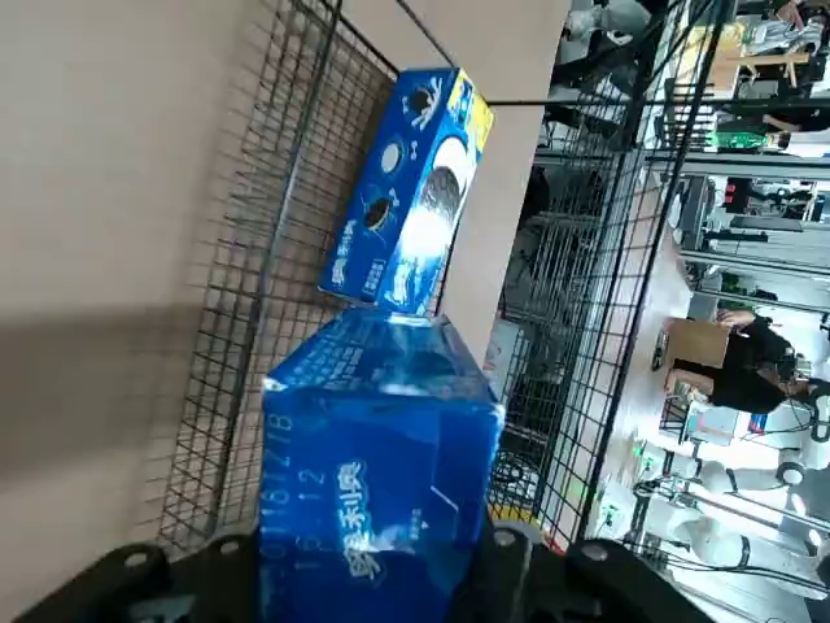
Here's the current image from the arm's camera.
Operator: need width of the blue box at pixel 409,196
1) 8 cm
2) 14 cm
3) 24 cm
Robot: 1
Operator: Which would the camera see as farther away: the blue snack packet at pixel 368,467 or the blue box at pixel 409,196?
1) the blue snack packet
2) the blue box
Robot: 2
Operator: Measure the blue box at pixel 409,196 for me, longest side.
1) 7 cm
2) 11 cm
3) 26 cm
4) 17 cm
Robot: 4
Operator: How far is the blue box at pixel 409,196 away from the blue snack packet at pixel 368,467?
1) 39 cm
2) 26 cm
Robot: 2
